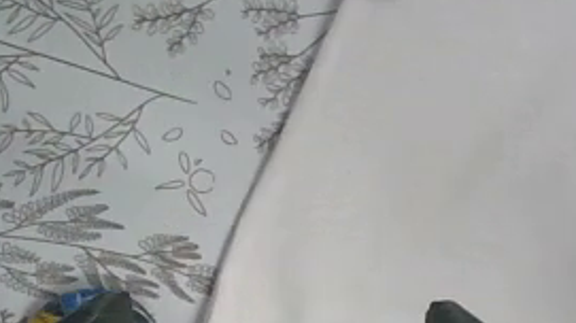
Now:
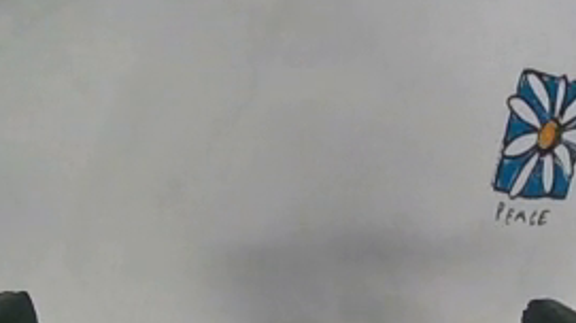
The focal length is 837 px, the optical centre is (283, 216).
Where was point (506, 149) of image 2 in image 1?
out of view
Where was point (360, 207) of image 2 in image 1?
out of view
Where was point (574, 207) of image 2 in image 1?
out of view
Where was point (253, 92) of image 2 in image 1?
out of view
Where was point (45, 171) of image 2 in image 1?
[446, 117]
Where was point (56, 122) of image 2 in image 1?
[471, 72]
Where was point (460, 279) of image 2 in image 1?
out of view
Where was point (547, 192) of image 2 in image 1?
out of view
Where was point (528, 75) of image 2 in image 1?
out of view
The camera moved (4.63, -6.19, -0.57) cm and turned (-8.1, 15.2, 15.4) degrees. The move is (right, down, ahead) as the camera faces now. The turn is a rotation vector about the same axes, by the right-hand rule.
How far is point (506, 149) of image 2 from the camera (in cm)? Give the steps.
Same point in image 1: out of view, so can't triangulate
Depth: about 44.9 cm
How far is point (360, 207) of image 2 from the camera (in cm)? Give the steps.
Same point in image 1: out of view, so can't triangulate
Depth: about 38.9 cm
